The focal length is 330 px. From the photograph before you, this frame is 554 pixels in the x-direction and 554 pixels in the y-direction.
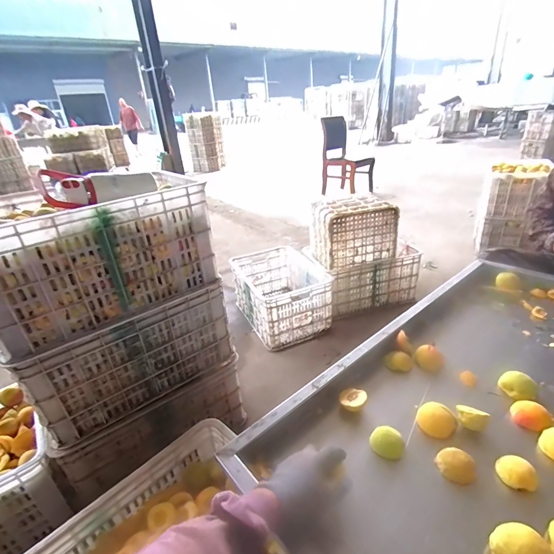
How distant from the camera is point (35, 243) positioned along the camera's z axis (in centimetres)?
62.8

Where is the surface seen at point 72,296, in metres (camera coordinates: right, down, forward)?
(-0.439, 0.042, 0.708)

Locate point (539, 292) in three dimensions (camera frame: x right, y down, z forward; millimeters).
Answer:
(782, 47, 985)

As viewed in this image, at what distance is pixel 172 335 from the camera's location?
891 mm

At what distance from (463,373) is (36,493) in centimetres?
105.8

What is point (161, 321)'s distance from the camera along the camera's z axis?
852mm

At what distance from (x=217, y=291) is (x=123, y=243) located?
28.7 centimetres

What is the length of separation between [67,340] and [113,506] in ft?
1.193

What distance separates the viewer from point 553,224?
3.631 ft

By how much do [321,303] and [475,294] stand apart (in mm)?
659

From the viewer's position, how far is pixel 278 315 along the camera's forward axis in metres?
1.450

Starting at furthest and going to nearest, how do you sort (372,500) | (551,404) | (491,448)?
1. (551,404)
2. (491,448)
3. (372,500)

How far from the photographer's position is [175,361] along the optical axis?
0.926m

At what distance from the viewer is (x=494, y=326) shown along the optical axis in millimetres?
873

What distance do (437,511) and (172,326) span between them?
68.4cm

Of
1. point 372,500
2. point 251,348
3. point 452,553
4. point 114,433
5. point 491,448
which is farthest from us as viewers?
point 251,348

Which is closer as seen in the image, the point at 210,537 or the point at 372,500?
the point at 210,537

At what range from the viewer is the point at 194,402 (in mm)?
1008

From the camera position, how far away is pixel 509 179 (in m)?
2.105

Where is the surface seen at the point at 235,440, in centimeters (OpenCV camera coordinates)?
(-7.3, 28.4, 57.3)

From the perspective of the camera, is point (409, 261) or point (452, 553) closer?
point (452, 553)

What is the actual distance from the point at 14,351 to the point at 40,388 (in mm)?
105

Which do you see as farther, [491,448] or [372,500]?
[491,448]
